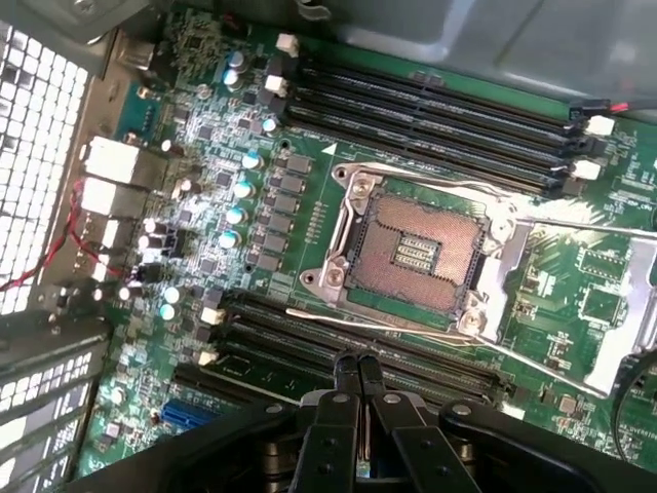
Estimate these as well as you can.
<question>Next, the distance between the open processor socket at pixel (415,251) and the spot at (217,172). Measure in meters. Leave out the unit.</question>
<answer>0.110</answer>
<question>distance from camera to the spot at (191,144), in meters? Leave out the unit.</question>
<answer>0.213</answer>
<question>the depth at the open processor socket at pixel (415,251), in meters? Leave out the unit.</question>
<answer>0.200</answer>
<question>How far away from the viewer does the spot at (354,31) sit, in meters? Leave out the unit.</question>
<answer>0.196</answer>
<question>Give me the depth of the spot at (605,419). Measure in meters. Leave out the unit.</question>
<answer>0.192</answer>
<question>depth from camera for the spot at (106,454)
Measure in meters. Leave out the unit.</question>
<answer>0.220</answer>
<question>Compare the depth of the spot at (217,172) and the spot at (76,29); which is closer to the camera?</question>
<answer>spot at (76,29)</answer>
